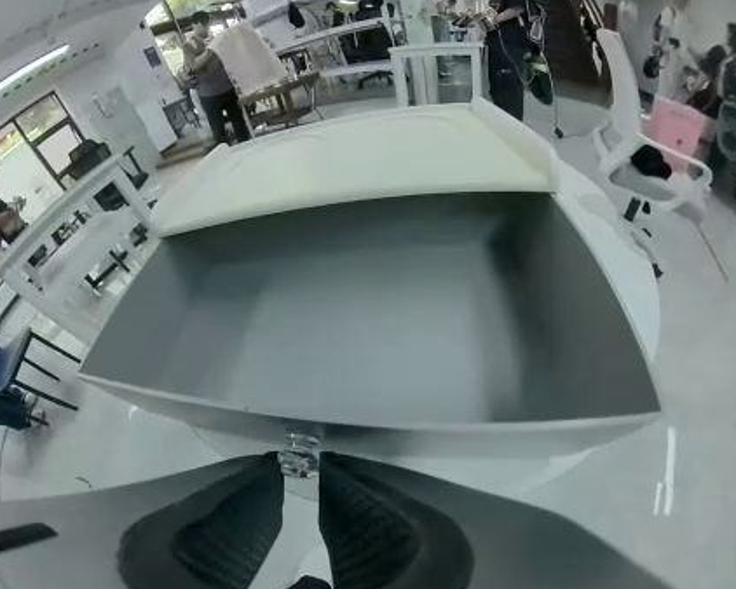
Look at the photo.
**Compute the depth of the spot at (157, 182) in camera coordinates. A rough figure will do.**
About 324 cm from the camera.

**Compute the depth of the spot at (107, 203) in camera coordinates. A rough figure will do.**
About 169 cm from the camera.

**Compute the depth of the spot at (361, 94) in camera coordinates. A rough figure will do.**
About 290 cm from the camera.

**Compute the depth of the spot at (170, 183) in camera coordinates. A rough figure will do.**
About 294 cm from the camera.

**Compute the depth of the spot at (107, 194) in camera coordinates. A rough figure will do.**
About 174 cm from the camera.

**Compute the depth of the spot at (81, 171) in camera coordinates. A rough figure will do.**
About 163 cm from the camera.

